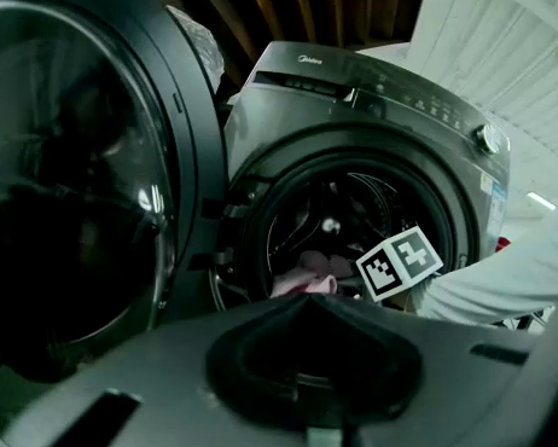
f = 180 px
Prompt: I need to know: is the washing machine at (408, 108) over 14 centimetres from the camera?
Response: Yes.

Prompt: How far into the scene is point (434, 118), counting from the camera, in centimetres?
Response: About 20.9 centimetres.

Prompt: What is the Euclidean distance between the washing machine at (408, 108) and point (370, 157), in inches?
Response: About 4.5 inches.

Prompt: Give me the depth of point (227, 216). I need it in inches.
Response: About 11.0 inches.

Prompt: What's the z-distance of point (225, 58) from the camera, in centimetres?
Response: About 128.1 centimetres.

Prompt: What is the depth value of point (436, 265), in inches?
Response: About 6.7 inches.

